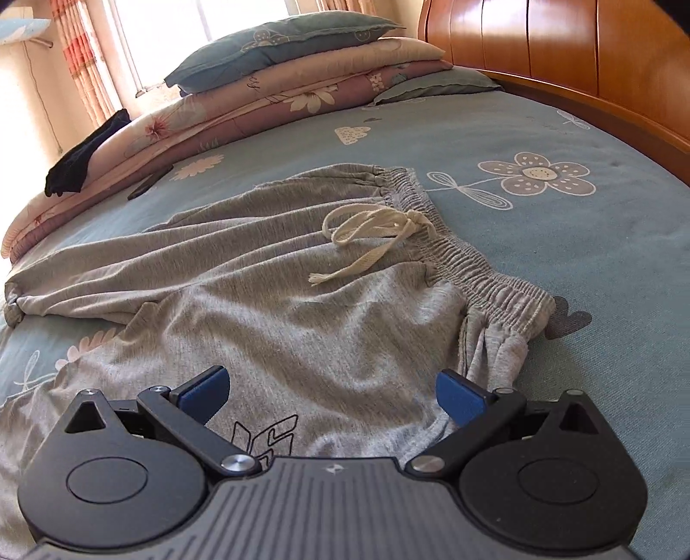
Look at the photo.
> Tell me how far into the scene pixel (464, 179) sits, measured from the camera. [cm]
34.9cm
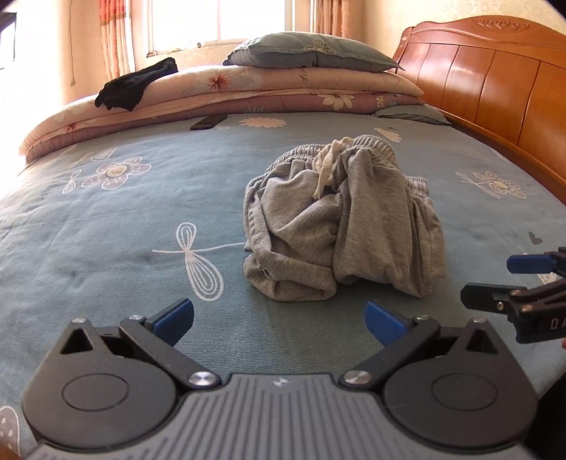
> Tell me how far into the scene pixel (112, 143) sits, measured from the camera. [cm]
71.4cm
